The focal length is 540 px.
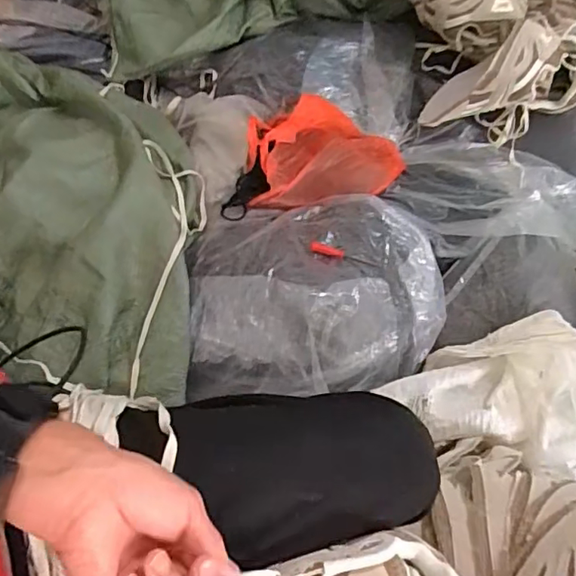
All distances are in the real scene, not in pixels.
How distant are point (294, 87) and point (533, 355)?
58.7 centimetres

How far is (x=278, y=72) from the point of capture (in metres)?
0.971

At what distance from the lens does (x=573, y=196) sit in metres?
0.958

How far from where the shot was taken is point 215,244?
78.9 cm

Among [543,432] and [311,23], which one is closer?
[543,432]

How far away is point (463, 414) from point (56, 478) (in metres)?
0.567

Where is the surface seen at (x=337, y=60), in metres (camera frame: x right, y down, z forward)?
(0.091, -0.426, 1.013)

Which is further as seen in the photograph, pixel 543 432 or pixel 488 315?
pixel 488 315

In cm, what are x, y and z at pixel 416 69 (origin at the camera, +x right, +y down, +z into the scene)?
(23.7, -40.7, 100.6)

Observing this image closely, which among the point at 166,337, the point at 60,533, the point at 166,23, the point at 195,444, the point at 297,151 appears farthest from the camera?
the point at 166,23

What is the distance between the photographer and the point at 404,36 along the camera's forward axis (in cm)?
115.4

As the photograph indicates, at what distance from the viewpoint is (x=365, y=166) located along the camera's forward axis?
91.4 cm

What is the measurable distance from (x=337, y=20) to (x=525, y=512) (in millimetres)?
1001

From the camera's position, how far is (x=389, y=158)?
3.147ft

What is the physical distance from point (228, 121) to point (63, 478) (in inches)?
29.05

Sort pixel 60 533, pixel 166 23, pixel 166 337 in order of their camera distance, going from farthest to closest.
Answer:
pixel 166 23, pixel 166 337, pixel 60 533

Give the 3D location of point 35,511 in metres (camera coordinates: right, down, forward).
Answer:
(-0.125, 0.110, 0.266)

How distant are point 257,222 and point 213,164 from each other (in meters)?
0.124

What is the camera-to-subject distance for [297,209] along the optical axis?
2.805 ft

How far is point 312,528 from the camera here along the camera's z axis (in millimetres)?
371

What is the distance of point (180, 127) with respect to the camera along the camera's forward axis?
2.992 feet

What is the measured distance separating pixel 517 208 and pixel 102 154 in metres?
0.650

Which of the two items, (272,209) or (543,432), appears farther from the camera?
(272,209)
